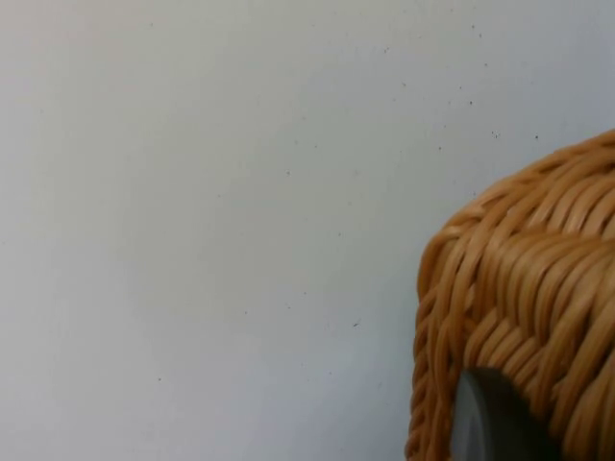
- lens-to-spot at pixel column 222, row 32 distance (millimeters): 231
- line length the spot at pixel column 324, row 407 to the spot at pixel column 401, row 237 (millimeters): 96
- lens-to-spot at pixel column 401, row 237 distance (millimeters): 302
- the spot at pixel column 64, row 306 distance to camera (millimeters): 224
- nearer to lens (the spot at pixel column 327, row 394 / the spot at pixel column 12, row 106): spot at pixel column 12, row 106
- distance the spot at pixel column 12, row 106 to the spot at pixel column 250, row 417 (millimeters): 169
